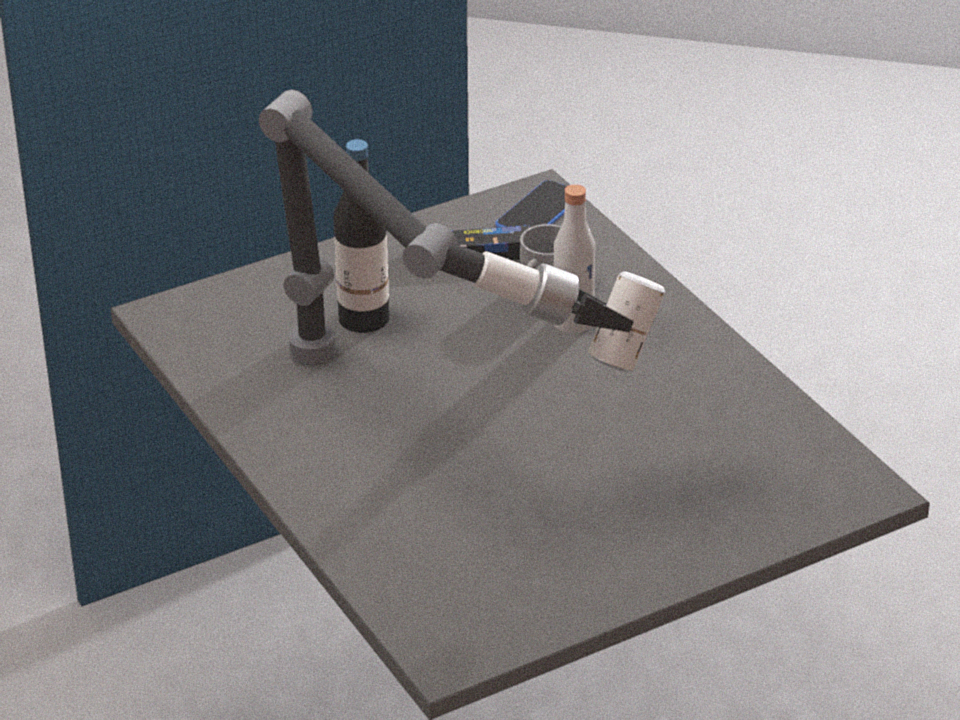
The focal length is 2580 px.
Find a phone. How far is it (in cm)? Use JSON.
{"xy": [537, 207], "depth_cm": 405.7}
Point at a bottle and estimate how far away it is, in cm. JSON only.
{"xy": [360, 260], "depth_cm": 372.5}
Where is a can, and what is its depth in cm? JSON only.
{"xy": [638, 309], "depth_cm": 340.6}
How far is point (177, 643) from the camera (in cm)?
446.9
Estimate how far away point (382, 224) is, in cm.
339.3
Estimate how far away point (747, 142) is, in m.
5.790
